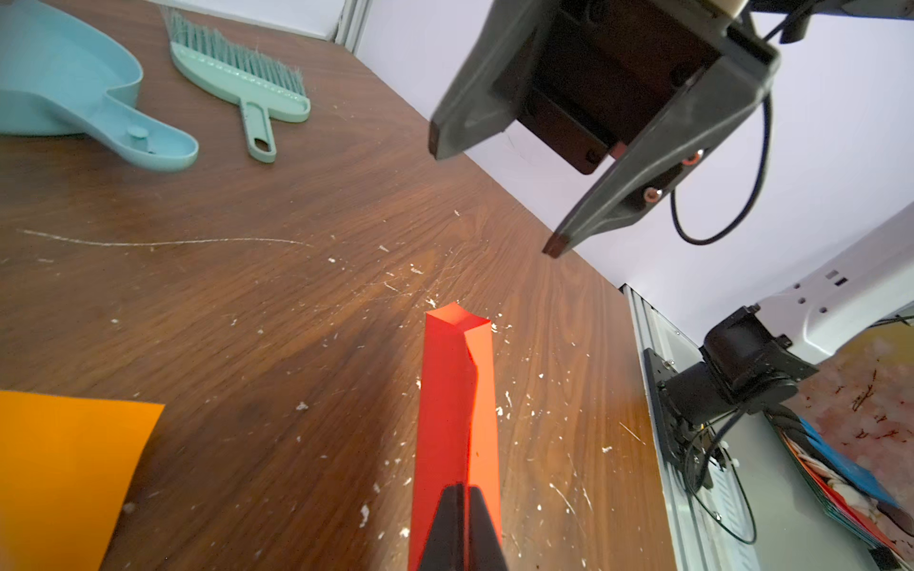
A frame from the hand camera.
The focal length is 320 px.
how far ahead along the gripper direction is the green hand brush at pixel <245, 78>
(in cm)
That'd be 32.7 centimeters.
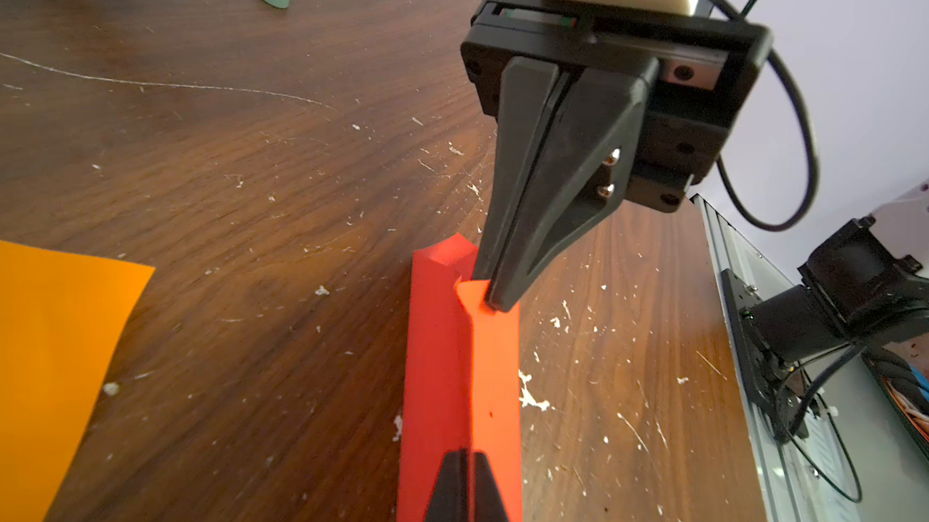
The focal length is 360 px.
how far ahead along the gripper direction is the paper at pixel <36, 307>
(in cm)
That'd be 2.9 centimeters.
